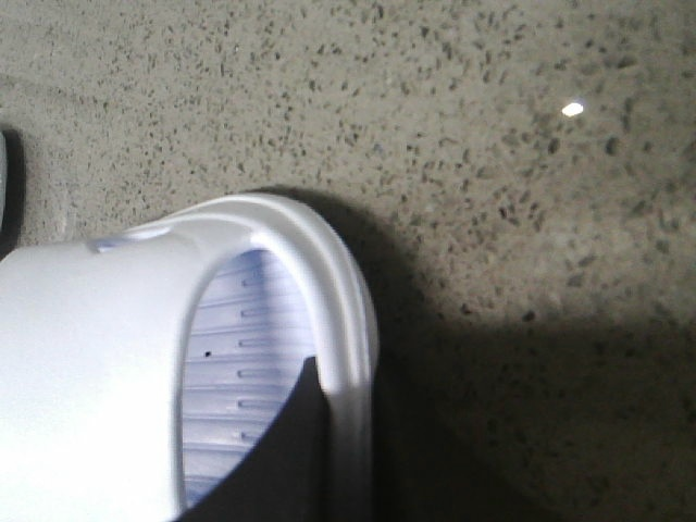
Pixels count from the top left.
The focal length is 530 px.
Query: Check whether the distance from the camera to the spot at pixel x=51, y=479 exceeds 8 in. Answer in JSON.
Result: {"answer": false}
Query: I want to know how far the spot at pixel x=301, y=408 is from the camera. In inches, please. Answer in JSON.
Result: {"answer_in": 3.5}
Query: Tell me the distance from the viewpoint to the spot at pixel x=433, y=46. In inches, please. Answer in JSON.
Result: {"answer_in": 4.9}
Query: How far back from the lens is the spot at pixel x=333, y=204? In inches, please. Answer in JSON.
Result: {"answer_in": 5.7}
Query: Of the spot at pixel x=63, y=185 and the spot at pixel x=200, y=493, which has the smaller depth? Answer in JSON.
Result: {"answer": "spot at pixel x=200, y=493"}
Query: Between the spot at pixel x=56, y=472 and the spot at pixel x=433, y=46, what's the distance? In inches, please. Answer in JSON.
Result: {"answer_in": 5.4}
